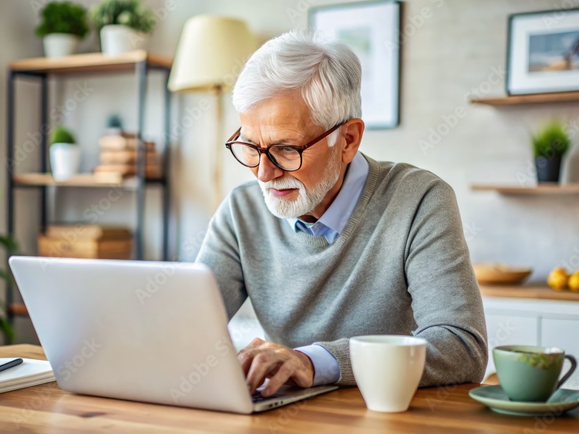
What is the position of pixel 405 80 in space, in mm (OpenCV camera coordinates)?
(524, -615, 3602)

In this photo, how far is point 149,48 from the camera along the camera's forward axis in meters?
4.11

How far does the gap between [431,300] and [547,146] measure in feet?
6.58

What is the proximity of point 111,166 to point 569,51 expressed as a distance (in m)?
2.08

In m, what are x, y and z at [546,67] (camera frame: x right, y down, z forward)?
(1.06, -0.62, 3.34)

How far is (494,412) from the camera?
1108 millimetres

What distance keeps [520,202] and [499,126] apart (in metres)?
0.34

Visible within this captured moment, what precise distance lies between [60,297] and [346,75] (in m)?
0.80

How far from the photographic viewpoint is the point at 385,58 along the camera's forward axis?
362 centimetres

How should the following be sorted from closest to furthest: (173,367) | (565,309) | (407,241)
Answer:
(173,367), (407,241), (565,309)

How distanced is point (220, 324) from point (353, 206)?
2.52 feet

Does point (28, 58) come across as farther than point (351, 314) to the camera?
Yes

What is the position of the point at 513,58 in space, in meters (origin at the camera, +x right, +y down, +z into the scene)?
(0.94, -0.67, 3.39)

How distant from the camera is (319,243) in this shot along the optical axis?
1755mm

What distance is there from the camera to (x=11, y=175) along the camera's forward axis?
4.03 meters

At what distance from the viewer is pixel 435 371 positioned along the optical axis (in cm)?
131

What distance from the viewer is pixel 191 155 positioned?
3996mm

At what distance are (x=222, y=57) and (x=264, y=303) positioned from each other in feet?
6.34

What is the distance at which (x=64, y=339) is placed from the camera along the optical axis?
1.19 meters

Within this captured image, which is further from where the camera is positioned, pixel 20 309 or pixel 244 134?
pixel 20 309

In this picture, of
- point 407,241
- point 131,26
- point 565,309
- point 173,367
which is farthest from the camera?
point 131,26

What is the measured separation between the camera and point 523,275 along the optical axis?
3191 mm

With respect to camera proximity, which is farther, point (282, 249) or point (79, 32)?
point (79, 32)
